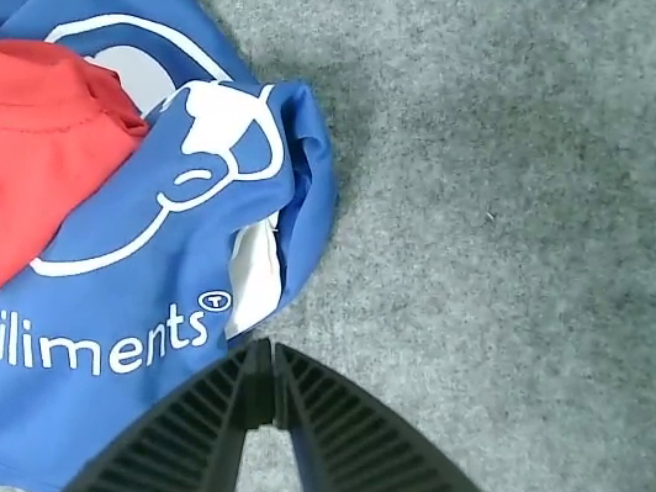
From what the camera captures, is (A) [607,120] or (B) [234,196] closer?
(B) [234,196]

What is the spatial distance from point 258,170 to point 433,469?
0.400 ft

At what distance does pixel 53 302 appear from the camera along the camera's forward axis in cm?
18.1

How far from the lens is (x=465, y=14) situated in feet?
0.79

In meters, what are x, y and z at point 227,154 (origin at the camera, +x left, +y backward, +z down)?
(0.032, -0.179, -0.029)

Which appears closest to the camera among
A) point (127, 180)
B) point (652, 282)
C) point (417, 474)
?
point (417, 474)

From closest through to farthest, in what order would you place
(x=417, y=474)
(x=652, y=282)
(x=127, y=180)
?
(x=417, y=474) < (x=127, y=180) < (x=652, y=282)

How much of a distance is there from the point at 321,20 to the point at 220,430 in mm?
197

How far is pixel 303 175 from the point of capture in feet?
0.68

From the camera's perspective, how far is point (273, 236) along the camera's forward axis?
22.8 cm

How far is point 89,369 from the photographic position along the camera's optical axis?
188mm

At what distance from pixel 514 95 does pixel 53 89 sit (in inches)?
7.03

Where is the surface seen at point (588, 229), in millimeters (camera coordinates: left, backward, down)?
(-110, -240, -7)

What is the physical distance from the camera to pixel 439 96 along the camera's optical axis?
243 mm

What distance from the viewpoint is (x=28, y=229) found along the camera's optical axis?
0.18m

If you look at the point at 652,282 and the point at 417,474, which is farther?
the point at 652,282

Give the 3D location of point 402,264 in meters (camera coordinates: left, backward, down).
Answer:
(-0.033, -0.247, 0.008)

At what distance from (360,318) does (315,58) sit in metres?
0.12

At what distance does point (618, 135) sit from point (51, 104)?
8.52 inches

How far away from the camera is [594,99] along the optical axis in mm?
238

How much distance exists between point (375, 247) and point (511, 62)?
0.10 metres

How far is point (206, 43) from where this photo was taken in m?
0.23

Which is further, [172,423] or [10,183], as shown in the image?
[10,183]
